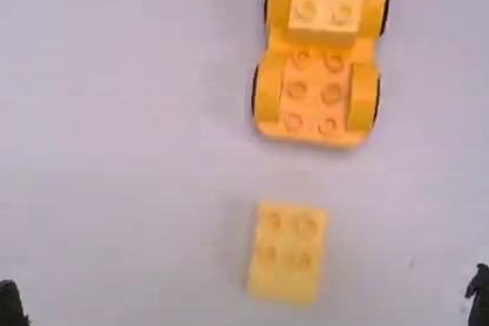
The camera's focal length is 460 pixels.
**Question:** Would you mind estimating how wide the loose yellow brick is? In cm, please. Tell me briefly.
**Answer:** In reality, the loose yellow brick is 3.3 centimeters wide.

